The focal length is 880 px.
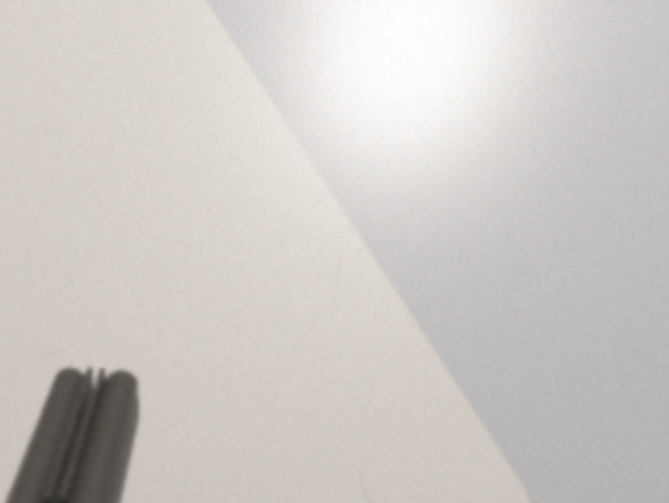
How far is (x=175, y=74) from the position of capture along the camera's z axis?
274mm

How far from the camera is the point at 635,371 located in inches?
9.69

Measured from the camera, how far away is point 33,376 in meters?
0.23

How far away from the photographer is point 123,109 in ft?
0.88

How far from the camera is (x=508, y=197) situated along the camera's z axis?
0.27 meters

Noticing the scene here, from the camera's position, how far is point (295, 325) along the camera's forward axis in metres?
0.24
